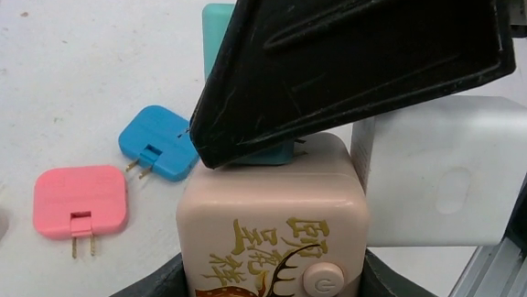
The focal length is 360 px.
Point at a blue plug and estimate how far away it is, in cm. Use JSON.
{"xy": [155, 140], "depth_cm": 31.2}
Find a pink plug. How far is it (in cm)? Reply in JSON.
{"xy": [80, 202], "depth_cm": 27.6}
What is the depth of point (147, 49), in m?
0.36
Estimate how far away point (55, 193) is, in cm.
27.4
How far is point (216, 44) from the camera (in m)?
0.10
